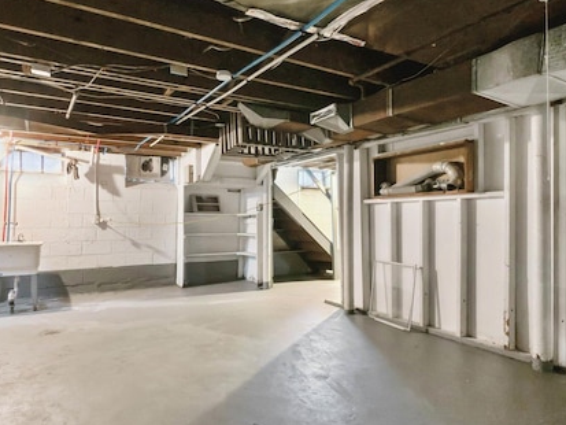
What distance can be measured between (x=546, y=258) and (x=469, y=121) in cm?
126

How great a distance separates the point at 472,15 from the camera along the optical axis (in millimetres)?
1946

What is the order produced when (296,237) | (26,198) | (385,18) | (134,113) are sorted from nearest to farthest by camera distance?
(385,18) < (134,113) < (26,198) < (296,237)

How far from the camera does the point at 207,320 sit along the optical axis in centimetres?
407

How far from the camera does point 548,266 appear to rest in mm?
2753

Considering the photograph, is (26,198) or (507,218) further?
(26,198)

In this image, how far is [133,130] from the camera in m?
4.59

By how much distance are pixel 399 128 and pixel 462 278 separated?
1.46 metres

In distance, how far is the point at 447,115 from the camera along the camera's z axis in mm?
3168

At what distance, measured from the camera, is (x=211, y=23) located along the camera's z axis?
7.18 ft

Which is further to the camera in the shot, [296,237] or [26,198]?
[296,237]

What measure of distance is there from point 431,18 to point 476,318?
98.3 inches

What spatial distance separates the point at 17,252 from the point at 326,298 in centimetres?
384

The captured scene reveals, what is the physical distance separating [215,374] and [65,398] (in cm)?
92

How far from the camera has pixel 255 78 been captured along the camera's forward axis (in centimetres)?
286

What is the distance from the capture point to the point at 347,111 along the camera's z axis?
3447 mm

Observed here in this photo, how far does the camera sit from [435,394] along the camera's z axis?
2338 mm

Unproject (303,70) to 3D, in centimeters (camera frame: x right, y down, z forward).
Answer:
(16, -112, 308)

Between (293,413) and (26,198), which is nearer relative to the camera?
(293,413)

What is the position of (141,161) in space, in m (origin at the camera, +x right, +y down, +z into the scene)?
(-2.26, -0.81, 6.08)

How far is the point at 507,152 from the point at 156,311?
12.8ft

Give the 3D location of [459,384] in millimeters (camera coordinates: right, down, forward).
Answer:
(1145, 1120, 2481)

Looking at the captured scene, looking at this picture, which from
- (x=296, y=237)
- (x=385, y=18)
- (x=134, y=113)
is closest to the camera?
(x=385, y=18)
